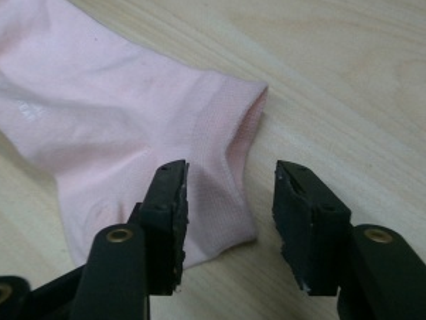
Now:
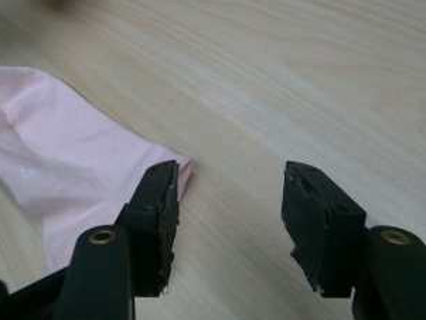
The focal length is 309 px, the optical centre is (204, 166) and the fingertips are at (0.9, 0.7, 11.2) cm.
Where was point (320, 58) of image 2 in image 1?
[273, 12]
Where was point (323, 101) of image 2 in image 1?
[279, 68]
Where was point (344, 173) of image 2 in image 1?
[309, 161]
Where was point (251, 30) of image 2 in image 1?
out of view
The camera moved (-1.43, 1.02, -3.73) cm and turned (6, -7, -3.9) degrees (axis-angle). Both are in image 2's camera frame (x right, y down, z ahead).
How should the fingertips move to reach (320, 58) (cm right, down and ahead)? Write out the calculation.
Match in image 1: (273, 12)
Lens distortion: small
Corrected for the turn = (273, 12) rotated by (-6, 7, 3.9) degrees = (319, 52)
Shift in y = 52 - 58 = -6 px, too small to triangulate
Depth ≈ 18.2 cm
Right of the camera = (x - centre x) · depth / focal length = (320 - 204) · 18.2 / 309 = 6.8 cm
Down from the camera = (y - centre y) · depth / focal length = (58 - 166) · 18.2 / 309 = -6.4 cm
Offset = (right, down, depth) - fingertips = (6.8, -6.4, 18.2) - (0.9, 0.7, 11.2) = (5.9, -7.1, 7.0) cm
Between the fingers? no
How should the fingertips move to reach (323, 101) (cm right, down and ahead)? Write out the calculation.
Match in image 1: (279, 68)
Lens distortion: small
Corrected for the turn = (279, 68) rotated by (-6, 7, 3.9) degrees = (323, 106)
Shift in y = 106 - 101 = 5 px, too small to triangulate
Depth ≈ 17.0 cm
Right of the camera = (x - centre x) · depth / focal length = (323 - 204) · 17.0 / 309 = 6.5 cm
Down from the camera = (y - centre y) · depth / focal length = (101 - 166) · 17.0 / 309 = -3.6 cm
Offset = (right, down, depth) - fingertips = (6.5, -3.6, 17.0) - (0.9, 0.7, 11.2) = (5.6, -4.3, 5.8) cm
Between the fingers? no
